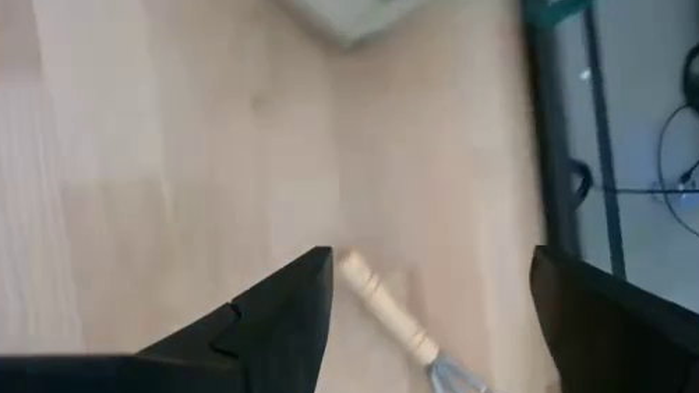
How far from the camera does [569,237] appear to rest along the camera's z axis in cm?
33.1

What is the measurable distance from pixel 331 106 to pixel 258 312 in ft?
0.71

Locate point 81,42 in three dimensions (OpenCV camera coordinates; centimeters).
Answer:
(-13.1, -7.6, 23.0)

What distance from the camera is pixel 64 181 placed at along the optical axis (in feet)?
0.74

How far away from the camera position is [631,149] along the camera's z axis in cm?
157.8

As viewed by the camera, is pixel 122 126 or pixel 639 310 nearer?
pixel 639 310

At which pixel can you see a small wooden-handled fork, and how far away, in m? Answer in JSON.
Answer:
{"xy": [405, 330], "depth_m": 0.290}

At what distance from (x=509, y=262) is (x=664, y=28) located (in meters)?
1.93

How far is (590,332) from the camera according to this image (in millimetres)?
77

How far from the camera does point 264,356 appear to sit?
65 millimetres

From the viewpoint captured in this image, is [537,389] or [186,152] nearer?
[186,152]

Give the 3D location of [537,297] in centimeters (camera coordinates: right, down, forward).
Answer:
(4.3, 2.3, 9.9)

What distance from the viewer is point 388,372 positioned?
0.28m

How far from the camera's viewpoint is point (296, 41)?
270 mm

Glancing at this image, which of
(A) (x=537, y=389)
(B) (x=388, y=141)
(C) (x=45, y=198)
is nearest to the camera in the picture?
(C) (x=45, y=198)

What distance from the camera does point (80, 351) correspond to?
0.23 metres

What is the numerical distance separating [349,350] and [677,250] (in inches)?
73.65

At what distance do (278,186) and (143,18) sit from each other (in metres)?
0.11
